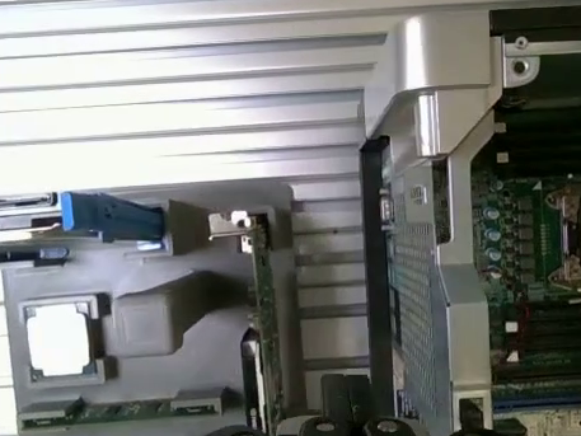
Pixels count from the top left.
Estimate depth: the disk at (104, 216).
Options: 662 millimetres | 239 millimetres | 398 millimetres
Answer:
239 millimetres
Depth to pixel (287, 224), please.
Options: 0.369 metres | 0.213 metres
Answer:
0.369 metres
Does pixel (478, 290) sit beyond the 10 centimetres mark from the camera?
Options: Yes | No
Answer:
Yes
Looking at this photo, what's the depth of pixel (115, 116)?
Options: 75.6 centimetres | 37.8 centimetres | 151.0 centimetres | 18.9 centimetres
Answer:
37.8 centimetres
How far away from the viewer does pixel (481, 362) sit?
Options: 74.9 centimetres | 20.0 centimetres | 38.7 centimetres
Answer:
20.0 centimetres
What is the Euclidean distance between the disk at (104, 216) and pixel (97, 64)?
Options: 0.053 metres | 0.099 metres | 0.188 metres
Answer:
0.188 metres
